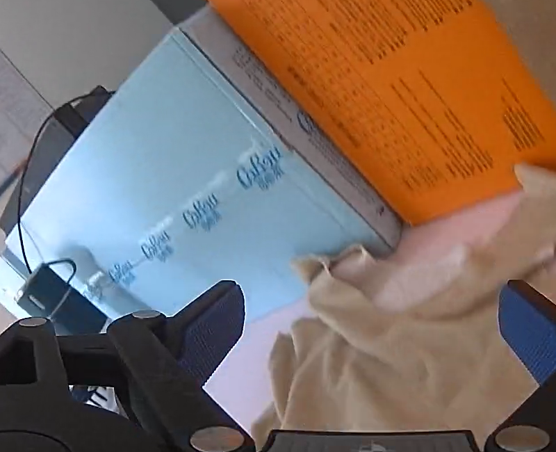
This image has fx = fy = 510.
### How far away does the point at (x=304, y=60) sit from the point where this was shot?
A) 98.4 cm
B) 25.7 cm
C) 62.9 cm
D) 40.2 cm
D

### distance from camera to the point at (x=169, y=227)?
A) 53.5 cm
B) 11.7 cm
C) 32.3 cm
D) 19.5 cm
A

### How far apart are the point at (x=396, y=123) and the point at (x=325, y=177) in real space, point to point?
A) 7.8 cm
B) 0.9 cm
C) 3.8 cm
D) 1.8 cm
A

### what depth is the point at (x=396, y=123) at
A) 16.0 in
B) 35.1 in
A

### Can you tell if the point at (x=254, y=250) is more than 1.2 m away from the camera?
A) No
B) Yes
A

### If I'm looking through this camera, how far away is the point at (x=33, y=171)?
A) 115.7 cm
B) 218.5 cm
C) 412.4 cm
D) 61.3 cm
D

